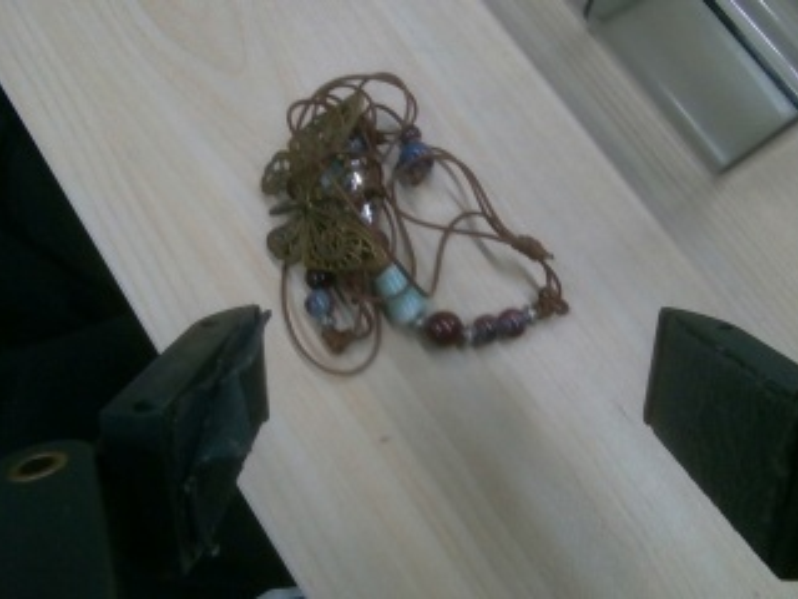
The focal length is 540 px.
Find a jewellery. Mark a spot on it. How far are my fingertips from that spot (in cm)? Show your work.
Where the fingertips would meet: at (448, 330), depth ~ 11.2 cm
Jewellery: at (342, 235), depth ~ 13.9 cm
Ahead = object depth - fingertip depth = 13.9 - 11.2 = 2.7 cm
Right of the fingertips ~ -2.5 cm
Down from the fingertips ~ -2.3 cm
Distance = sqrt(ahead**2 + right**2 + down**2) = sqrt(2.7**2 + (-2.5)**2 + (-2.3)**2) = 4.3 cm
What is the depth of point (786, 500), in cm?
6.7
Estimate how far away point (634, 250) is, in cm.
15.4
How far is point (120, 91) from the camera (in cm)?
16.5
